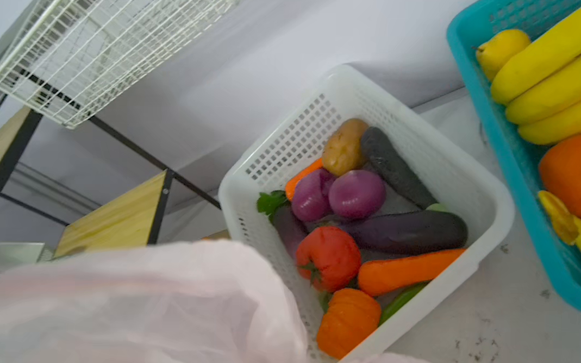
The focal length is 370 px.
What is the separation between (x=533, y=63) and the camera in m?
0.328

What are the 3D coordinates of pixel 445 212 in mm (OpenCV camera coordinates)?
(179, 33, 407)

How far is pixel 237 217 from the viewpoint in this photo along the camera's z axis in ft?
1.717

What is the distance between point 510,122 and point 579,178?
0.095 m

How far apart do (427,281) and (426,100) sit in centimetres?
28.7

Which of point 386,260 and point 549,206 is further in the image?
point 386,260

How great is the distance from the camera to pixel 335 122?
1.859 feet

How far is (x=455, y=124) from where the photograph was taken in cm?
48.7

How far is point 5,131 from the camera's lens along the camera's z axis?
450 millimetres

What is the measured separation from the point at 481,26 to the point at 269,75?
29.1 centimetres

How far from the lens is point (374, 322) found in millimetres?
374

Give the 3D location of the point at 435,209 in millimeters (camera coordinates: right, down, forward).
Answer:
(168, 31, 411)

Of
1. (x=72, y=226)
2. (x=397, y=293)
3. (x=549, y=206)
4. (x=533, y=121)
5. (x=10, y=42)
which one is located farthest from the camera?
(x=72, y=226)

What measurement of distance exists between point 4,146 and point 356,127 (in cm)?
41.1

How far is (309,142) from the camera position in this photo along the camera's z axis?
22.56 inches

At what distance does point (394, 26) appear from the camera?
478 mm

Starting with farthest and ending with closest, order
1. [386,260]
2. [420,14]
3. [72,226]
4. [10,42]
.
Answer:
1. [72,226]
2. [10,42]
3. [420,14]
4. [386,260]

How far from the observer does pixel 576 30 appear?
0.306 metres

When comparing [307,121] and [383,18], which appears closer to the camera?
[383,18]

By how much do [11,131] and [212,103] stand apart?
274 mm

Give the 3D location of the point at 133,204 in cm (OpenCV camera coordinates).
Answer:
(-22.8, 3.2, 55.2)

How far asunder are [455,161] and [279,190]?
0.303 meters

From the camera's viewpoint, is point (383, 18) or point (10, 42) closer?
point (383, 18)
